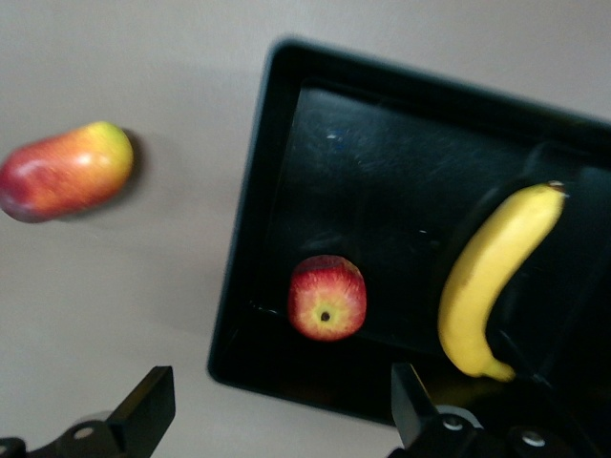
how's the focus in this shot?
Slightly soft
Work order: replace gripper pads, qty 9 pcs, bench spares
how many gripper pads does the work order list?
The work order lists 9 pcs.
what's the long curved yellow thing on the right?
It's a banana.
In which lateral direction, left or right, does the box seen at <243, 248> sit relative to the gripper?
Left.
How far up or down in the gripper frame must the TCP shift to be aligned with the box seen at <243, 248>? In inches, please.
1.6 inches up.
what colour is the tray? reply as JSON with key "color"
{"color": "black"}
